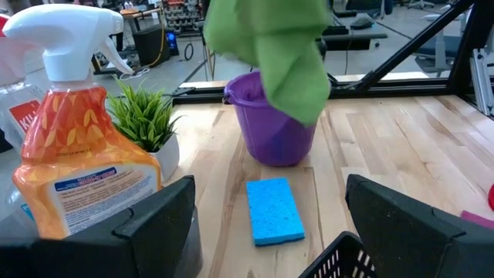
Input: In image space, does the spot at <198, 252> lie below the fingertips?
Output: yes
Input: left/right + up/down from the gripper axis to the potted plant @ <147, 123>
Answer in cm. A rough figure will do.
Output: left 16cm; down 4cm
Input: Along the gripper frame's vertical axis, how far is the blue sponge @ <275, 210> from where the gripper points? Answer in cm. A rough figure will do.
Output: down 14cm
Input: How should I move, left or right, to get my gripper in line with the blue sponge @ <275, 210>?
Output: right
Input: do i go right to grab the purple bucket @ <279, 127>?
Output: yes
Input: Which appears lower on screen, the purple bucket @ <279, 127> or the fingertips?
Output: the fingertips
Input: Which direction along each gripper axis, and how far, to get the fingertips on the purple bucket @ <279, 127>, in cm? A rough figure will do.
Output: right 3cm; down 5cm; forward 25cm
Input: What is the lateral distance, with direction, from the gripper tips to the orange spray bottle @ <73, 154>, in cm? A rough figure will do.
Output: left 15cm
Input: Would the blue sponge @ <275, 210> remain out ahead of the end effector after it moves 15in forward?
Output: no
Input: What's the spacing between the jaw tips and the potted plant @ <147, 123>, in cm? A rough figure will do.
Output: 30cm
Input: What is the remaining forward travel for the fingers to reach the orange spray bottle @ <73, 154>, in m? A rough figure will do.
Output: 0.09m
